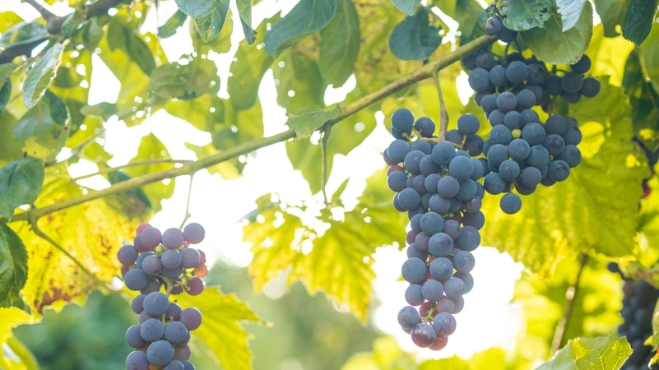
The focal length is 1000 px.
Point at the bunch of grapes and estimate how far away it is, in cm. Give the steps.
Location: (436, 220)
Opposite edges: (433, 120), (438, 349)
Span in the image = √((438 - 433)² + (349 - 120)²) = 229 px
True span ≈ 14.4 cm
Distance from the camera = focal length · true span / span in the image = 1000 · 14.4 / 229 = 62.9 cm
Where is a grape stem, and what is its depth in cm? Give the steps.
Location: (568, 308)
Opposite edges: (552, 356), (585, 252)
Span in the image = √((585 - 552)² + (356 - 252)²) = 109 px
True span ≈ 10.4 cm
Distance from the camera = focal length · true span / span in the image = 1000 · 10.4 / 109 = 95.4 cm
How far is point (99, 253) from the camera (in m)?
0.836
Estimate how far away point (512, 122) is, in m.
0.654
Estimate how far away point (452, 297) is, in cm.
61.5
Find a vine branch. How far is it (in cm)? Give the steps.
Location: (263, 142)
Opposite edges: (12, 220), (494, 39)
Span in the image = √((494 - 12)² + (220 - 39)²) = 515 px
True span ≈ 35.3 cm
Distance from the camera = focal length · true span / span in the image = 1000 · 35.3 / 515 = 68.5 cm
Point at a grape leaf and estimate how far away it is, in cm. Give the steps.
Location: (580, 192)
Opposite edges: (526, 265), (629, 105)
Span in the image = √((629 - 526)² + (265 - 105)²) = 190 px
True span ≈ 15.6 cm
Distance from the camera = focal length · true span / span in the image = 1000 · 15.6 / 190 = 82.1 cm
